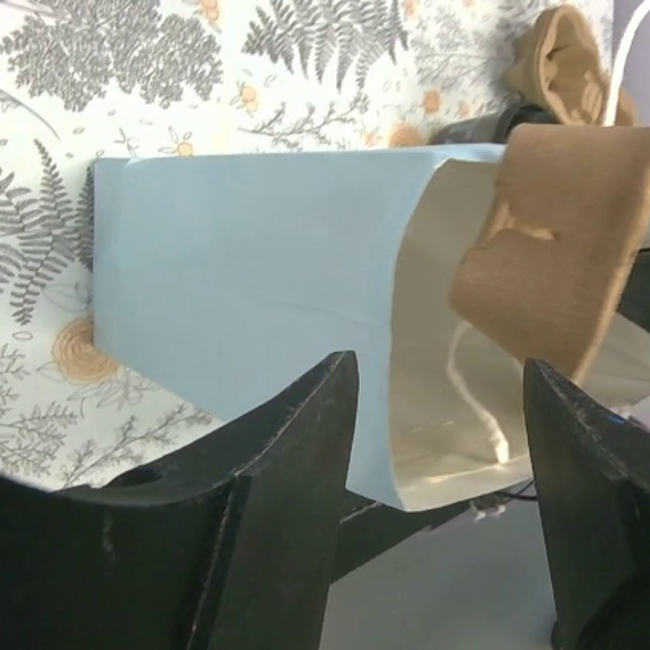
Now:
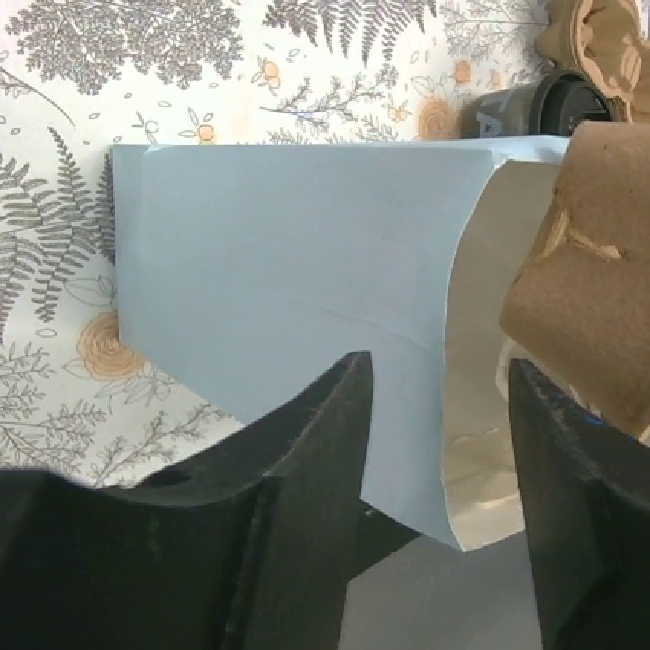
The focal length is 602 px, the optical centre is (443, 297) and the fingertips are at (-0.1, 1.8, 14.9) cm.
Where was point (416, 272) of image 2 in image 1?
[369, 267]
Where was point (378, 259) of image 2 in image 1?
[336, 256]
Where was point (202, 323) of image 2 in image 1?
[175, 323]
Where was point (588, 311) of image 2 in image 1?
[523, 284]
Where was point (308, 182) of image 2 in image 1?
[275, 189]
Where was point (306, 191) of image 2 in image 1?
[274, 198]
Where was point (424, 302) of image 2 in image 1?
[374, 287]
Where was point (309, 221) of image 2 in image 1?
[276, 224]
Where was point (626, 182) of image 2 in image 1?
[555, 173]
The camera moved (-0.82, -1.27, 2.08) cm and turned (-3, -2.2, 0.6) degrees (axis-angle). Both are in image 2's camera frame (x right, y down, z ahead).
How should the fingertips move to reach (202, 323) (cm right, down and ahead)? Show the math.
Same point in image 1: (175, 323)
Lens distortion: small
With the camera's turn undone = (175, 323) rotated by (3, 2.2, -0.6) degrees = (203, 294)
Shift in y = 294 − 323 = -29 px
Pixels from centre = 294 − 297 = -3 px
Depth = (focal length × move down − pixels from centre × move ahead) / shift = (602 × (-1.27) − (-3) × 2.08) / (-29) = (-764.54 − (-6.24)) / (-29) = -758.3 / (-29) = 26.1 cm
Right of the camera = (x − centre x) × depth / focal length = (202 − 443) × 26.1 / 602 = -10.4 cm
Down from the camera = (y − centre y) × depth / focal length = (323 − 297) × 26.1 / 602 = 1.1 cm
From the fingertips = (right, down, depth) − fingertips = (-10.4, 1.1, 26.1) − (-0.1, 1.8, 14.9) = (-10.3, -0.7, 11.2) cm
Would the fingertips close on that exact spot? no
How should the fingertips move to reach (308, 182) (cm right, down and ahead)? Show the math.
Same point in image 1: (275, 189)
Lens distortion: small
With the camera's turn undone = (275, 189) rotated by (3, 2.2, -0.6) degrees = (297, 159)
Shift in y = 159 − 182 = -23 px
Pixels from centre = 159 − 297 = -138 px
Depth = (focal length × move down − pixels from centre × move ahead) / shift = (602 × (-1.27) − (-138) × 2.08) / (-23) = (-764.54 − (-287.04)) / (-23) = -477.5 / (-23) = 20.8 cm
Right of the camera = (x − centre x) × depth / focal length = (308 − 443) × 20.8 / 602 = -4.7 cm
Down from the camera = (y − centre y) × depth / focal length = (182 − 297) × 20.8 / 602 = -4.0 cm
From the fingertips = (right, down, depth) − fingertips = (-4.7, -4.0, 20.8) − (-0.1, 1.8, 14.9) = (-4.6, -5.8, 5.9) cm
Would the fingertips close on that exact spot? no
